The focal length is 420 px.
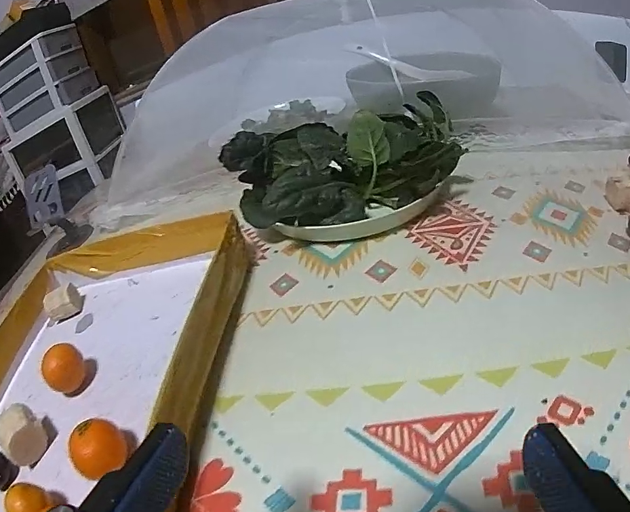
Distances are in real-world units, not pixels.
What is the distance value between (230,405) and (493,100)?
15.13 inches

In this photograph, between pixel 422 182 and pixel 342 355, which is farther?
pixel 422 182

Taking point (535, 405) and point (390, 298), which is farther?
point (390, 298)

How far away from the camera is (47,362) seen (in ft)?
0.81

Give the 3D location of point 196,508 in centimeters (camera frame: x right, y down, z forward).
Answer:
(-6.3, 12.3, 17.4)

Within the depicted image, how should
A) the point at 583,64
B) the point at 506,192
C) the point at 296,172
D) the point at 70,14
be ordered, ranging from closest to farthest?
the point at 296,172 < the point at 506,192 < the point at 583,64 < the point at 70,14

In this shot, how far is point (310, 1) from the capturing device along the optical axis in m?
0.47

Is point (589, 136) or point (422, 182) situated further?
point (589, 136)

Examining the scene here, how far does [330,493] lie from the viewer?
0.17m

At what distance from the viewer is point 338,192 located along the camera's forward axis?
312 millimetres

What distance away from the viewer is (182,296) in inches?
12.55

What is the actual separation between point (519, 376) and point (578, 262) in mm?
111

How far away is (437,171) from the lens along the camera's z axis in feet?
1.04

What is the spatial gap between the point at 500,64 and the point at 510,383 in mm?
394

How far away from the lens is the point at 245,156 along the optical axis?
37.2 centimetres

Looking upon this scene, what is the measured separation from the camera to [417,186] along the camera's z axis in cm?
31.0

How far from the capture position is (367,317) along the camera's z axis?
0.26m

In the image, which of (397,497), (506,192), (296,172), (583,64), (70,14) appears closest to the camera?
(397,497)

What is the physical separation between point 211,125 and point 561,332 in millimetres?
465

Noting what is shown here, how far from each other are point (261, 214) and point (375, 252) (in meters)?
0.10

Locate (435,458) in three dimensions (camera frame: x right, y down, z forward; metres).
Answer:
(0.054, 0.092, 0.168)

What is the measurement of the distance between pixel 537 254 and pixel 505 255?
0.078 feet

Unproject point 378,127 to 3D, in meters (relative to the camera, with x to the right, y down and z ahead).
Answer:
(0.049, -0.106, 0.328)
